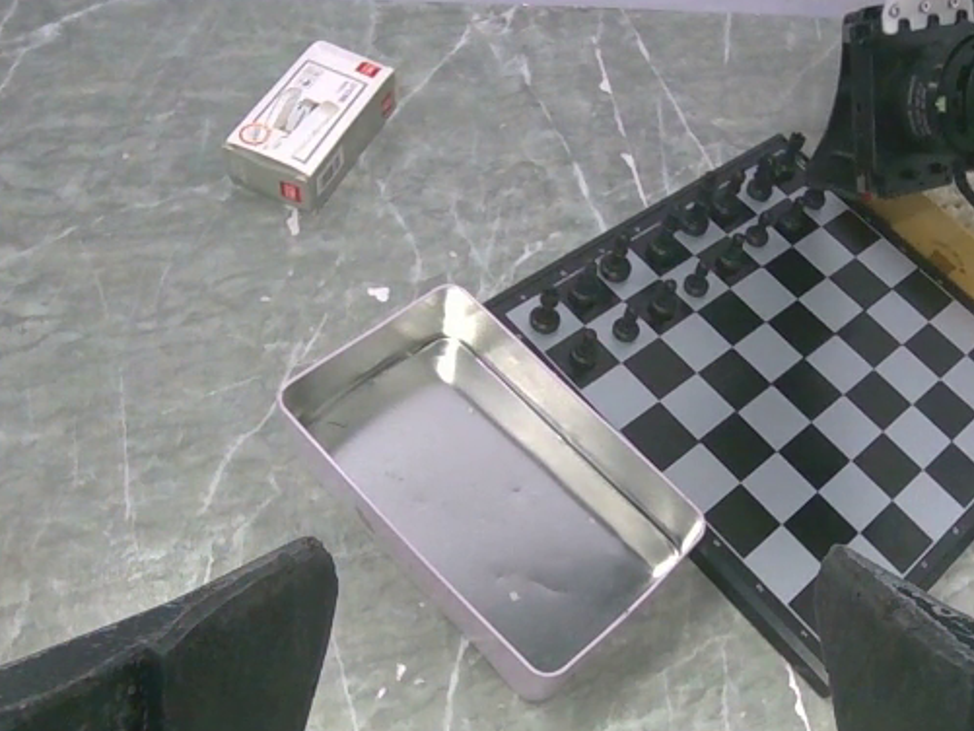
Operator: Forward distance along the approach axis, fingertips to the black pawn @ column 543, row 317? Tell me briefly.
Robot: The black pawn @ column 543, row 317: 28.5 centimeters.
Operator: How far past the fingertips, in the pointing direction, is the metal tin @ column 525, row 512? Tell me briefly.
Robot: About 17.6 centimeters along the axis.
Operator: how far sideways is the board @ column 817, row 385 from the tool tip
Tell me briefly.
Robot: I'd say 12.9 centimeters to the right.
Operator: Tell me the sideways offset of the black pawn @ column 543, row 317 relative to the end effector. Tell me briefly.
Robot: Close to 3.3 centimeters to the left.
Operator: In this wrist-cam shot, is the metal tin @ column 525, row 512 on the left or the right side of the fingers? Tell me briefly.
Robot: The answer is left.
